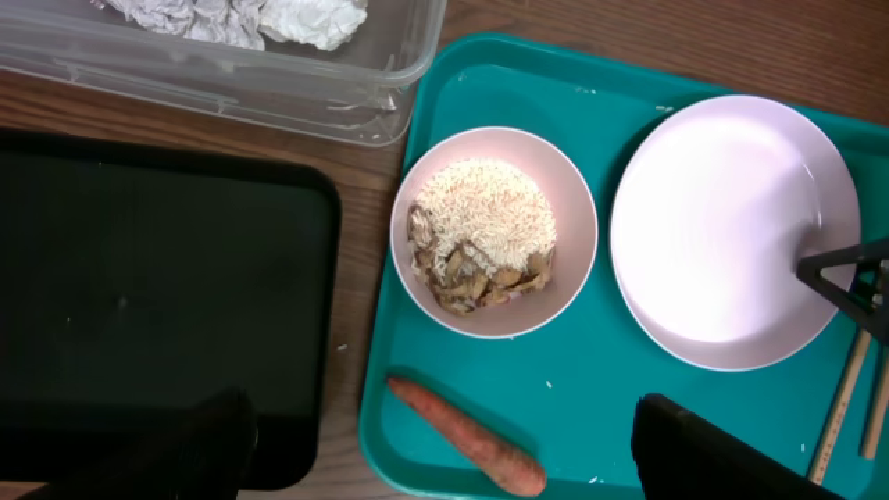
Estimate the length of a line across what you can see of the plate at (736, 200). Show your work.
Physical span ~ 18.7 cm
Edge pixels: (690, 363), (775, 102)
Span in the image = sqrt((775 - 690)**2 + (363 - 102)**2) = 274 px
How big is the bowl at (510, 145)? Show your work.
Physical span ~ 12.0 cm
Edge pixels: (400, 279), (586, 186)
Span in the image = sqrt((586 - 400)**2 + (279 - 186)**2) = 208 px
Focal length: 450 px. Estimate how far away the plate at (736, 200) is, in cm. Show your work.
Depth = focal length * physical span / span in the image = 450 * 18.7 / 274 = 30.7 cm
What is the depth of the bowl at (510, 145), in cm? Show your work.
Depth = focal length * physical span / span in the image = 450 * 12.0 / 208 = 26.0 cm
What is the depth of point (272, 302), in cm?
28.6
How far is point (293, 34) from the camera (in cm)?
25.3
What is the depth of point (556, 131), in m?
0.307
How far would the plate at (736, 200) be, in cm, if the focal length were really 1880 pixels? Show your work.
Depth = focal length * physical span / span in the image = 1880 * 18.7 / 274 = 128.3 cm
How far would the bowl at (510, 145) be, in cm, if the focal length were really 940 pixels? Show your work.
Depth = focal length * physical span / span in the image = 940 * 12.0 / 208 = 54.2 cm
